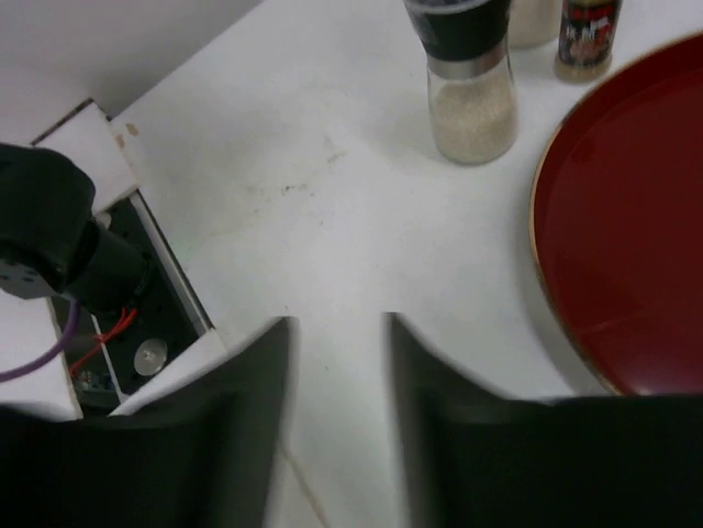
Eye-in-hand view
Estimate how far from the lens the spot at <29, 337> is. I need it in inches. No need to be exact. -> 15 in.
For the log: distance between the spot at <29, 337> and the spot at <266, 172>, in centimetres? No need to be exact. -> 27 cm.
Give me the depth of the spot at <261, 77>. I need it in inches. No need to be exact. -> 18 in.
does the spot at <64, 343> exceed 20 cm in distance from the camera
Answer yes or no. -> Yes.
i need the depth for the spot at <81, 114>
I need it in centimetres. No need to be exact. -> 54 cm.
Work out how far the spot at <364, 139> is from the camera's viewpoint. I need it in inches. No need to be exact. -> 15 in.
